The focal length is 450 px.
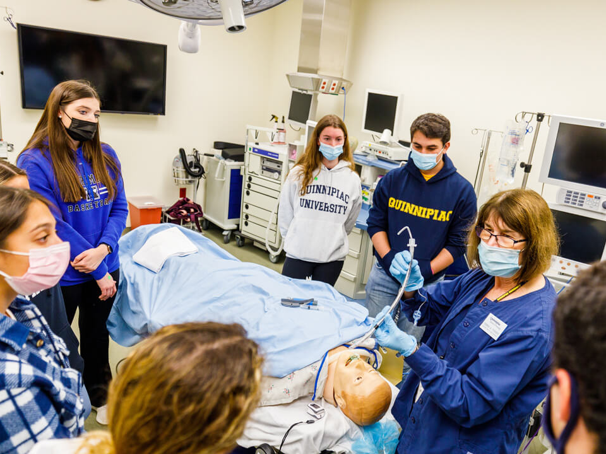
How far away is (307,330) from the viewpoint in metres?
2.04

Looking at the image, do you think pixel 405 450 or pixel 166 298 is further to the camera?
pixel 166 298

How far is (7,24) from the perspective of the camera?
3976 mm

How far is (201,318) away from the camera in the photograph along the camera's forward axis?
228cm

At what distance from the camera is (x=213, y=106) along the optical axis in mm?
5221

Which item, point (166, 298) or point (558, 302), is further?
point (166, 298)

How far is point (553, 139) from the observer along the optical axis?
2071 mm

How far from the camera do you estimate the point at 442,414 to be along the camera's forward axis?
4.20 ft

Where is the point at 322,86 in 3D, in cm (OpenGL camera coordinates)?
(18, 129, -410)

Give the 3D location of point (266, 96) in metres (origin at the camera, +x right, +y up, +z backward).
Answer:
(-0.44, 1.60, -5.56)

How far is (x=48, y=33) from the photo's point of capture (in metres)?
4.05

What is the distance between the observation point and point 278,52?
5.37 meters

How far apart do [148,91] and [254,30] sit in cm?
145

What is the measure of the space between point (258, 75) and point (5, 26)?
244 centimetres

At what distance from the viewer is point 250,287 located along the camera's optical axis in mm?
2387

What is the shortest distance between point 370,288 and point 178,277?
105 centimetres

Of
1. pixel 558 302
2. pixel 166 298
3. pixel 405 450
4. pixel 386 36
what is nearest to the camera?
pixel 558 302

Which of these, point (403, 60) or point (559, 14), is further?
point (403, 60)

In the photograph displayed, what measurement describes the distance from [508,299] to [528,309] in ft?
0.28

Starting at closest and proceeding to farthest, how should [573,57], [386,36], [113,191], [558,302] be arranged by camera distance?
[558,302]
[113,191]
[573,57]
[386,36]

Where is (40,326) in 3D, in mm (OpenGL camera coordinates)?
(-631, -241, -1141)

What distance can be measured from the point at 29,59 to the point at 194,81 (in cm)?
153

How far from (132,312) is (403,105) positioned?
9.29 ft
